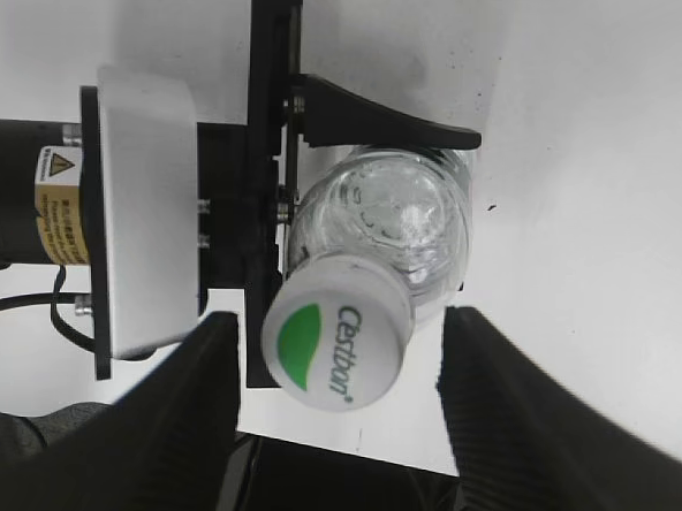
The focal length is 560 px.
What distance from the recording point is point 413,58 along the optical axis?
257mm

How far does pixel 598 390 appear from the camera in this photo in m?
0.30

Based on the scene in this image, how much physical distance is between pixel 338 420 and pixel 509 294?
130 mm

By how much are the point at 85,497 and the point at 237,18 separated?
0.25 meters

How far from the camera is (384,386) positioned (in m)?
0.12

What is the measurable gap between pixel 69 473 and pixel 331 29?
0.23m

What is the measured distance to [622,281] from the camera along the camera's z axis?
275 mm

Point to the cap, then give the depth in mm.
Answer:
(335, 348), 120 mm

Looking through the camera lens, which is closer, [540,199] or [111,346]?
[111,346]

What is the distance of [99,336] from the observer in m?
0.15

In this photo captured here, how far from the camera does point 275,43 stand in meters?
0.20

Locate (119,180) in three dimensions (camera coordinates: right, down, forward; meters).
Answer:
(-0.052, -0.018, 0.134)

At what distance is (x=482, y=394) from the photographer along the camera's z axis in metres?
0.09

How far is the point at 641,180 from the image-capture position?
0.26m

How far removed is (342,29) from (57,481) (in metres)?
0.24

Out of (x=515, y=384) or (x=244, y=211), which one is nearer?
(x=515, y=384)

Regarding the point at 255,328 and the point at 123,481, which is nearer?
the point at 123,481

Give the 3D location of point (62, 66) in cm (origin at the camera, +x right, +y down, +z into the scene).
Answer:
(-14.6, -9.9, 29.7)
